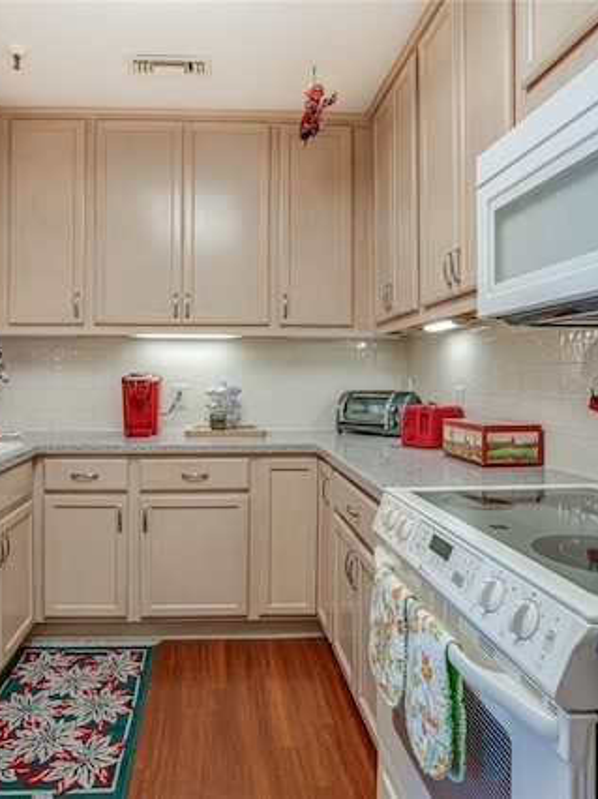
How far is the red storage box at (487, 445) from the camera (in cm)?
174.1
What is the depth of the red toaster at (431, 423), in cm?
219.7
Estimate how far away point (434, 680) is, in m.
0.917
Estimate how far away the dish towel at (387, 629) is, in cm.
114.9
